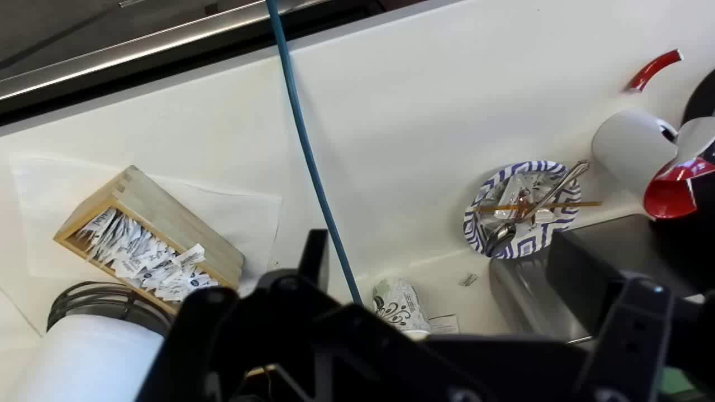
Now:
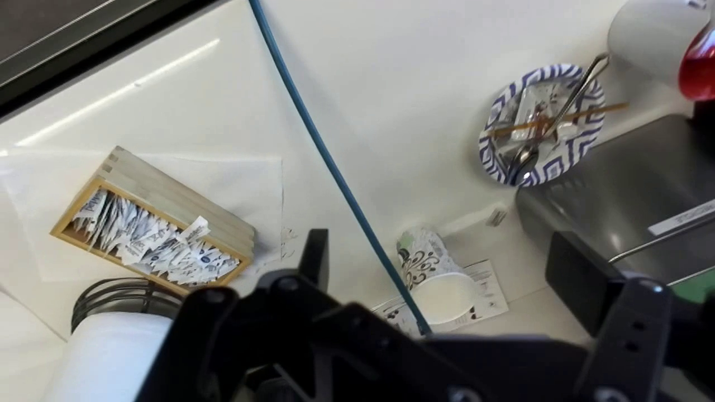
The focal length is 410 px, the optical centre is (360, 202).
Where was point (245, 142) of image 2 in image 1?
[252, 179]
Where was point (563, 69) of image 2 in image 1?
[548, 165]
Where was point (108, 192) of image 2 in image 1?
[117, 210]
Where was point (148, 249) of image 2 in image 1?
[144, 267]
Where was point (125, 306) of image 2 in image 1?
[105, 310]
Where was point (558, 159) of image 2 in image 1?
[532, 239]
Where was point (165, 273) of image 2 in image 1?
[153, 289]
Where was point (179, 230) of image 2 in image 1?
[175, 253]
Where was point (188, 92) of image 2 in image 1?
[209, 129]
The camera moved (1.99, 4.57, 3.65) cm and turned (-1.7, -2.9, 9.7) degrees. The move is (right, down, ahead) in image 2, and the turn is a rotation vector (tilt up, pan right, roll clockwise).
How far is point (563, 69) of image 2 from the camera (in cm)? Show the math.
Same point in image 1: (548, 165)
Lens distortion: small
Corrected for the turn = (548, 165) rotated by (1.7, 2.9, -9.7) degrees = (564, 118)
Parallax in y = 118 - 69 = 49 px
Pixels from centre = 118 - 202 = -84 px
Depth = (focal length · move down - pixels from centre · move ahead) / parallax = (410 · 4.57 - (-84) · 3.65) / 49 = (1873.7 - (-306.6)) / 49 = 2180.3 / 49 = 44.5 cm
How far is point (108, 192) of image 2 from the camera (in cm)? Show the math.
Same point in image 1: (117, 210)
Lens distortion: small
Corrected for the turn = (117, 210) rotated by (1.7, 2.9, -9.7) degrees = (148, 236)
Parallax in y = 236 - 192 = 44 px
Pixels from centre = 236 - 202 = 34 px
Depth = (focal length · move down - pixels from centre · move ahead) / parallax = (410 · 4.57 - 34 · 3.65) / 44 = (1873.7 - 124.1) / 44 = 1749.6 / 44 = 39.8 cm
